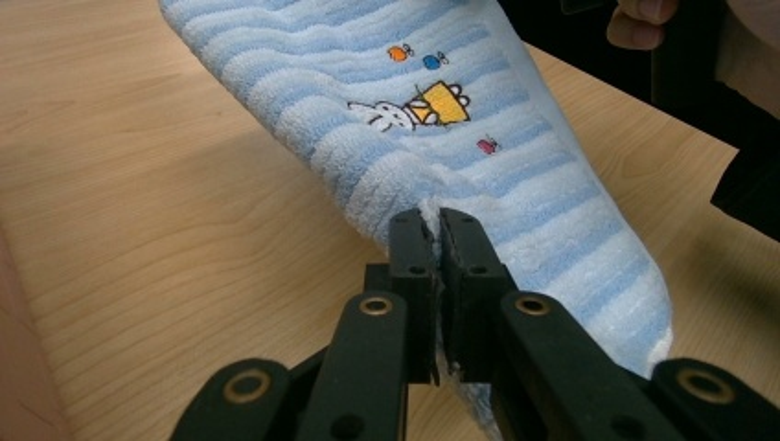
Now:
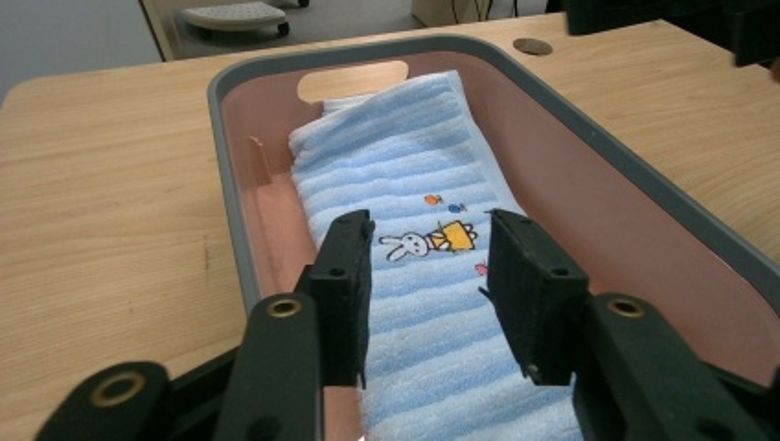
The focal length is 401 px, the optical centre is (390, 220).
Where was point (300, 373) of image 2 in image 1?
on the gripper
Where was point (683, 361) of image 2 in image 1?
on the gripper
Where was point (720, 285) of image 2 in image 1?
out of view
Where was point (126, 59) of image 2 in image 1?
out of view
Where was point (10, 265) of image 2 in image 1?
out of view
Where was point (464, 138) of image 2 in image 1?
out of view
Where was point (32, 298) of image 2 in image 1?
out of view
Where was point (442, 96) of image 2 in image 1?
out of view
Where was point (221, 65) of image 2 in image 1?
out of view
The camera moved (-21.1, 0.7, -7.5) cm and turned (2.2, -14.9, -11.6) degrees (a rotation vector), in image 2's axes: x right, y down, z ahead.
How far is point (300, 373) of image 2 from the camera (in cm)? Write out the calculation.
Match in image 1: it moves with the camera, so can't triangulate
Depth by eye ≈ 5.5 cm
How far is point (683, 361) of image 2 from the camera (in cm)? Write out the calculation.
Match in image 1: it moves with the camera, so can't triangulate
Depth by eye ≈ 5.6 cm
